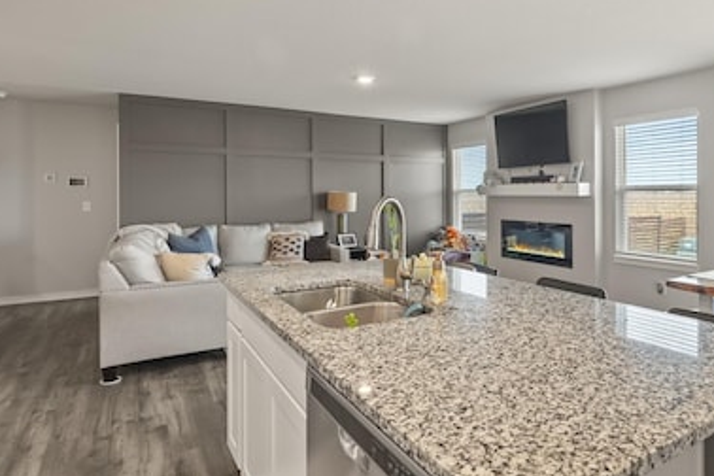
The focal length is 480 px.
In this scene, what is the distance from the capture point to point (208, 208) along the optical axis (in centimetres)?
621

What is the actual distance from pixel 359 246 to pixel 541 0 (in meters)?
4.66

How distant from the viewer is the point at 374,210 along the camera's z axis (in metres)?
6.92

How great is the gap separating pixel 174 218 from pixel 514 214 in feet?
13.4

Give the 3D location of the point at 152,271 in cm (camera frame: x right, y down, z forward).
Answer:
(-149, 22, 400)

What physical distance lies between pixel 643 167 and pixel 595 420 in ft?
14.1

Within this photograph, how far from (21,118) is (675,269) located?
7.29 metres

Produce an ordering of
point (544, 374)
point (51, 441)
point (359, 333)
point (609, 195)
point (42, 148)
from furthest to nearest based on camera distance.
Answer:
point (42, 148) > point (609, 195) > point (51, 441) > point (359, 333) > point (544, 374)

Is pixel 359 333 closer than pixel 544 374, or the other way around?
pixel 544 374

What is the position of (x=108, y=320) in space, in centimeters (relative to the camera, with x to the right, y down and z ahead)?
(-165, 54, 371)

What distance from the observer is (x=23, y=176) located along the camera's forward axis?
20.7ft

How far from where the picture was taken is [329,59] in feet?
12.6

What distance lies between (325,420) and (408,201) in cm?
613

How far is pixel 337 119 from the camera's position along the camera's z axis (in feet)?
22.0

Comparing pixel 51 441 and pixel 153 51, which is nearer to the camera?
pixel 51 441

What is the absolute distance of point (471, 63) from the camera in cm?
375

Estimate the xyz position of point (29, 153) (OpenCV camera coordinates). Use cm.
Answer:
(-372, -104, 629)

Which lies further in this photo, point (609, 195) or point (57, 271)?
point (57, 271)

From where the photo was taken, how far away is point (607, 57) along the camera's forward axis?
11.1 feet

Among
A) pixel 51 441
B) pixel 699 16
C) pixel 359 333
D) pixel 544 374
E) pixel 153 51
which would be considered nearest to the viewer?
pixel 544 374

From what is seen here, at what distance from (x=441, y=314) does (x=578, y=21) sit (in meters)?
2.22

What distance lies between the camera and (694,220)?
3.81m

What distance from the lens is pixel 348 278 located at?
7.50 feet
